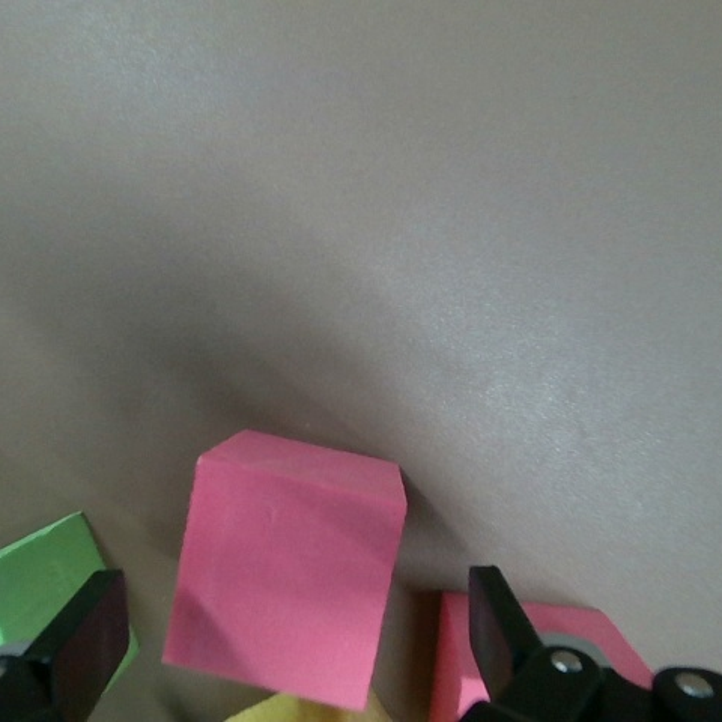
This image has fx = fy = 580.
The green block located at x=0, y=600 — left of the gripper or not? (Y/N) Y
How far is the pink block located at x=295, y=522 from the end effector fingertips? Tell me briefly. It measures 2.1 cm.
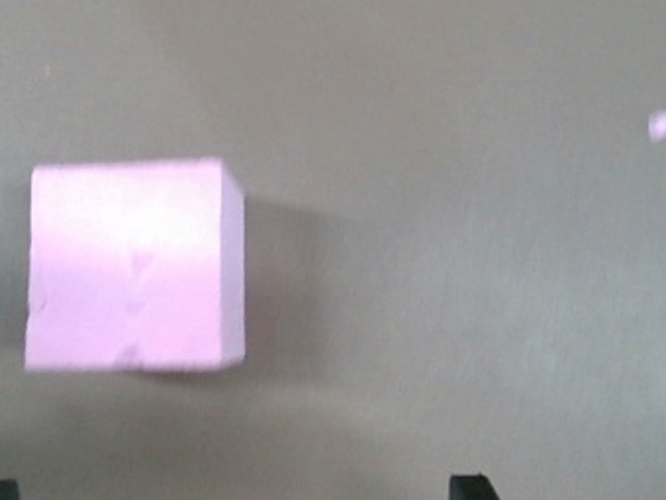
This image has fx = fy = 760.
The pink block located at x=136, y=244 — left of the gripper or not? (Y/N) Y
